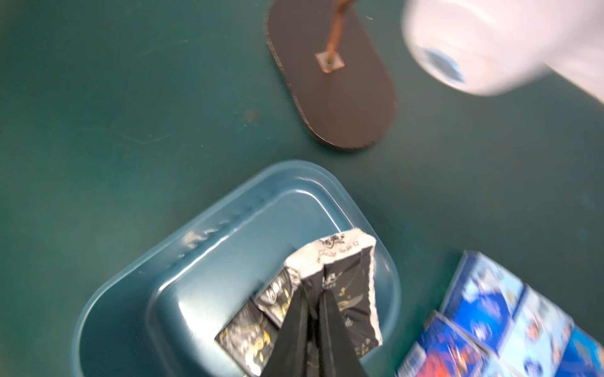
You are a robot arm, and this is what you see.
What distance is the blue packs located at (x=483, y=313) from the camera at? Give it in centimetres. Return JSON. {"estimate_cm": 22.4}
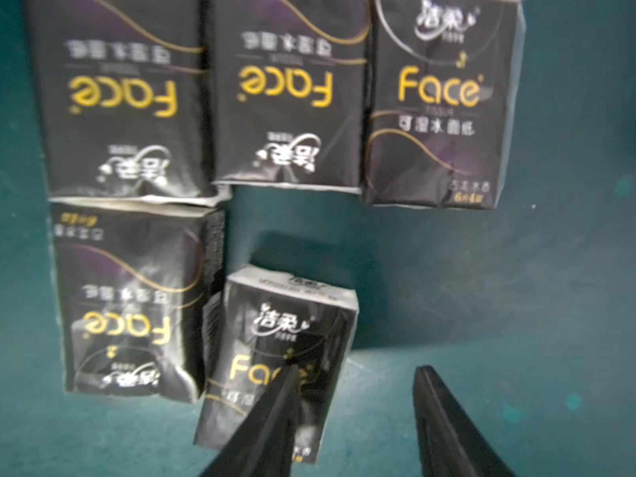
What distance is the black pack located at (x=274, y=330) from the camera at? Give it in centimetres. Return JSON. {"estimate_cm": 9.5}
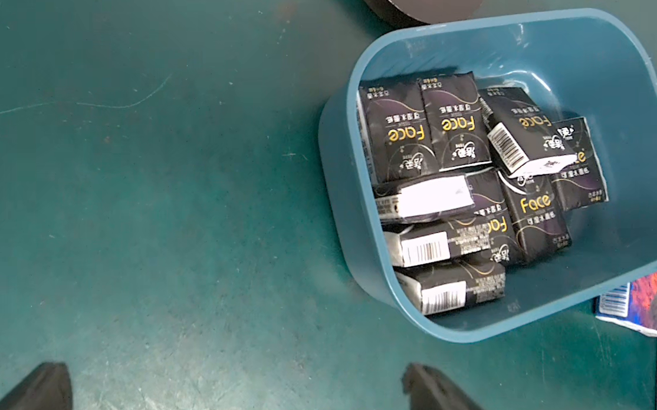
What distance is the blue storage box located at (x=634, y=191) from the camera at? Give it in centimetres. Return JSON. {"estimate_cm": 34.1}
